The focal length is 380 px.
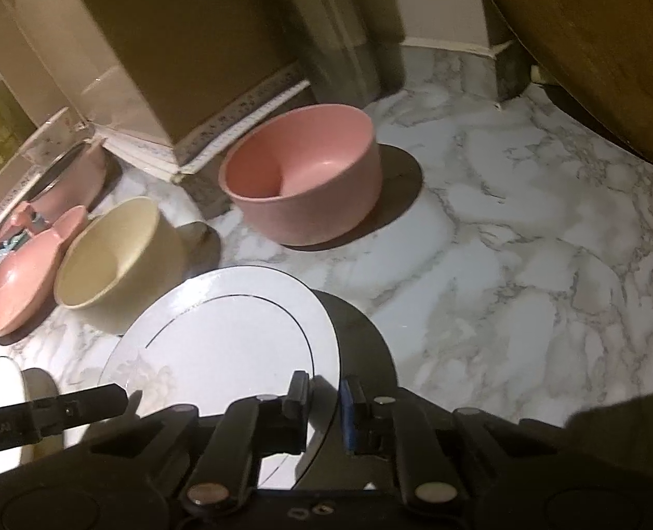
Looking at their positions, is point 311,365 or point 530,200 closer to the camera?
point 311,365

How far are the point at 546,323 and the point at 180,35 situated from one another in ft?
1.069

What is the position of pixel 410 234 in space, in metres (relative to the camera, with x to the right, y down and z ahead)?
(0.057, -0.021, 0.258)

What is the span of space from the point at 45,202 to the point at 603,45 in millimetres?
629

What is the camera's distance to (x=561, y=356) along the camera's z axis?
6.80 inches

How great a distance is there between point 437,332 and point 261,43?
0.282 metres

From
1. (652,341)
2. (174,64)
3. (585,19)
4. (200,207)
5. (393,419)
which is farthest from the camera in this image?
(200,207)

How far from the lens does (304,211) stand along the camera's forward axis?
24.0 cm

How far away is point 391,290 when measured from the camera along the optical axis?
0.234 metres

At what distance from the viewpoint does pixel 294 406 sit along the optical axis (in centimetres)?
10.5

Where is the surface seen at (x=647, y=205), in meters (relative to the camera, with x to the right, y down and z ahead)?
(0.232, -0.048, 0.207)

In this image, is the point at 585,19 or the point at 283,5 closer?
the point at 585,19

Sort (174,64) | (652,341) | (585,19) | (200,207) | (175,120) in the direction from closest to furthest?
(652,341) → (585,19) → (174,64) → (175,120) → (200,207)

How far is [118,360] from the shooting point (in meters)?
0.208

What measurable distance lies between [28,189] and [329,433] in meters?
0.731

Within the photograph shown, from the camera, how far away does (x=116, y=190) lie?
0.479 metres

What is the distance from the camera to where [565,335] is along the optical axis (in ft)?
0.586

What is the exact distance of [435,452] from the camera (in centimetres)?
6.7

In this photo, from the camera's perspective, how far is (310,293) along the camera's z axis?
179 millimetres

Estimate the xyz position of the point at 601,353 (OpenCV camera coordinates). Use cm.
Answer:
(14.7, 4.4, 16.5)

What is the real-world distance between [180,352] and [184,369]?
0.036 feet

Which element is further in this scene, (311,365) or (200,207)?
(200,207)

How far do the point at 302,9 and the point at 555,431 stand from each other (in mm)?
365
